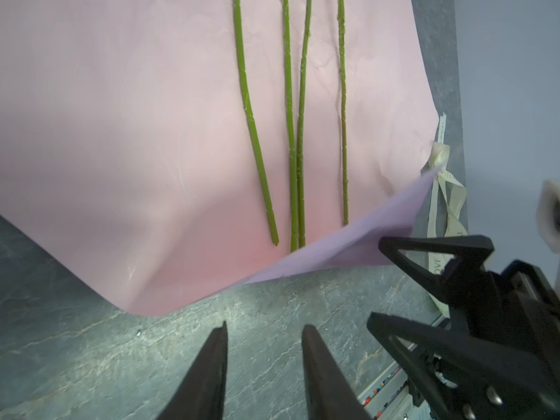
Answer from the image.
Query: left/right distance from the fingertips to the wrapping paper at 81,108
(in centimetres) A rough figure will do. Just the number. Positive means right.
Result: -10
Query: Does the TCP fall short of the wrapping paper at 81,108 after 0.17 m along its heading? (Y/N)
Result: N
